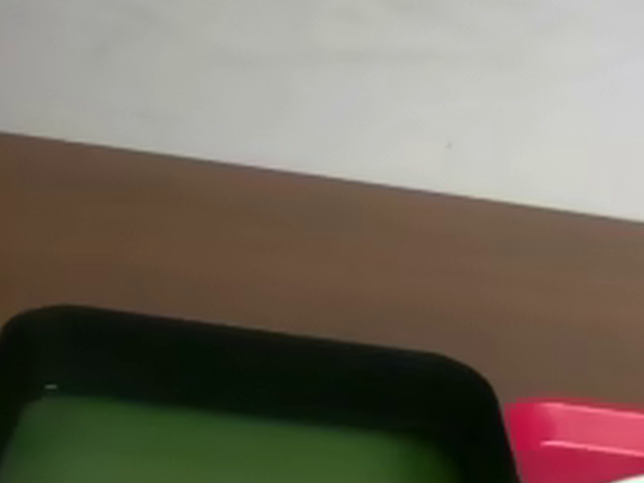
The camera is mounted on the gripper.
> Camera distance of the spot at (464, 179) in cm? Return JSON.
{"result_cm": 64.3}
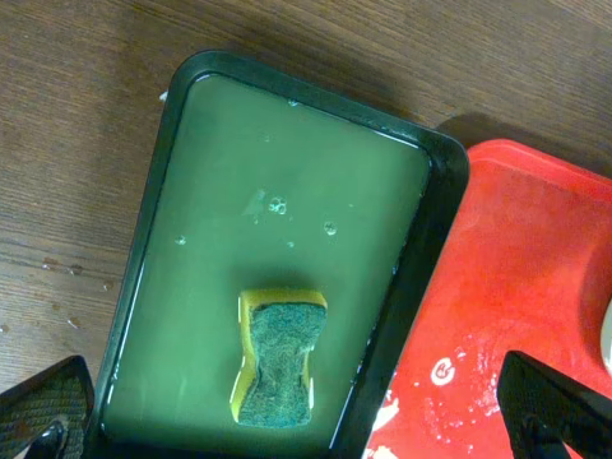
> Camera distance of the spot at (590, 166) in cm? Return JSON.
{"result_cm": 34.3}
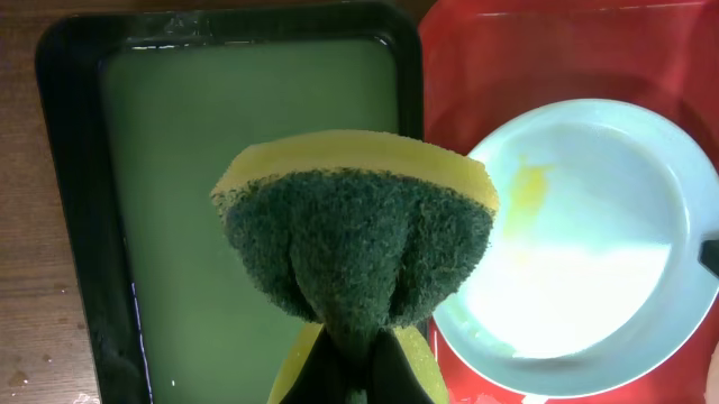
> Camera distance of the spot at (298, 212) in cm? Return JSON.
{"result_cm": 7.0}
